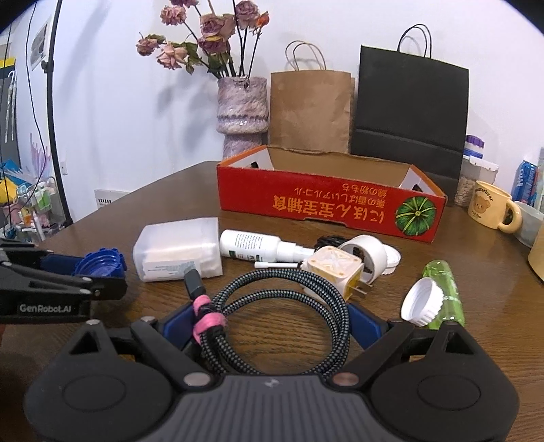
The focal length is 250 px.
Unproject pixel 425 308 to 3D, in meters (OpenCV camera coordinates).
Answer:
(0.117, 0.048, 0.164)

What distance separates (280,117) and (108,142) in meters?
0.826

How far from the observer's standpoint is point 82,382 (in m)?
0.043

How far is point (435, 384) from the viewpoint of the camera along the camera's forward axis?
0.152 feet

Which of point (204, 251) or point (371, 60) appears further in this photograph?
point (371, 60)

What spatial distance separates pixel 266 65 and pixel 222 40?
0.629 feet

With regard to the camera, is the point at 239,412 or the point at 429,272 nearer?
the point at 239,412

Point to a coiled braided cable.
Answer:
(282,306)

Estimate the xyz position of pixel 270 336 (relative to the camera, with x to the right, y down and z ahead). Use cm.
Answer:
(-0.2, 6.8, 18.2)

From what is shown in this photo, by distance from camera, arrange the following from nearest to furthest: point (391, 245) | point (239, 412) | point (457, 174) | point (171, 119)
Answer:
point (239, 412), point (391, 245), point (457, 174), point (171, 119)

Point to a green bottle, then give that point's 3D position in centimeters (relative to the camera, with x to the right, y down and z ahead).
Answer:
[451,304], at (14.4, 4.7, 16.3)

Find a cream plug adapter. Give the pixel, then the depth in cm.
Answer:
(331, 268), 20.2 cm

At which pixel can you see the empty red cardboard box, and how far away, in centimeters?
[326,204], 33.1 centimeters

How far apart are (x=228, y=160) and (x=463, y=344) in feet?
1.246

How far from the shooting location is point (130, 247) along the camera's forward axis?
28.6 cm

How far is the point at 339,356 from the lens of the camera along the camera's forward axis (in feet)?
0.379

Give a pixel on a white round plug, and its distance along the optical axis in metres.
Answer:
[367, 255], 0.210 metres

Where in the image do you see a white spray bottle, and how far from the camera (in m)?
(251, 243), 0.251 m

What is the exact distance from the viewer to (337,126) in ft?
1.729

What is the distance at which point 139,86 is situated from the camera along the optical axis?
0.709m

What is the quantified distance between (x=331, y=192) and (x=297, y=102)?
35.6 cm

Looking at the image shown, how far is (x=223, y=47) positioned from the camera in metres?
0.419

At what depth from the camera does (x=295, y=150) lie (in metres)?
0.522
